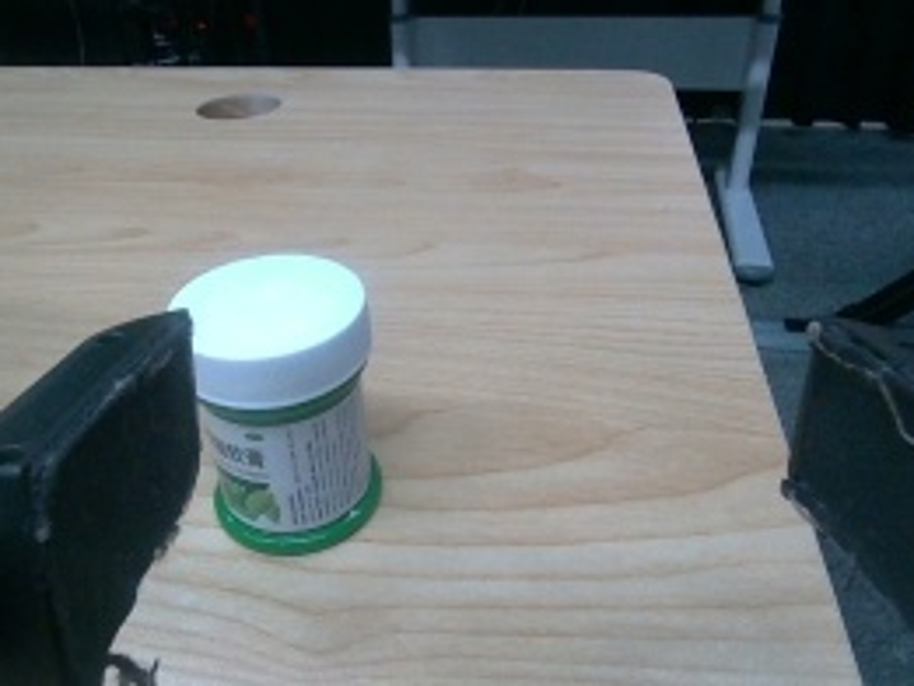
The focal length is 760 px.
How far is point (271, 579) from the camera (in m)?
0.16
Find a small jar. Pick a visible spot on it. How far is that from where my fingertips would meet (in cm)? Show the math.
Where the fingertips would meet: pixel (479, 365), depth ~ 11.2 cm
Small jar: pixel (278, 306), depth ~ 15.5 cm
Ahead = object depth - fingertip depth = 15.5 - 11.2 = 4.3 cm
Right of the fingertips ~ -3.7 cm
Down from the fingertips ~ -1.0 cm
Straight-line distance = sqrt(ahead**2 + right**2 + down**2) = sqrt(4.3**2 + (-3.7)**2 + (-1.0)**2) = 5.8 cm
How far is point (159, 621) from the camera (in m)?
0.15
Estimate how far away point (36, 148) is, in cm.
40.1
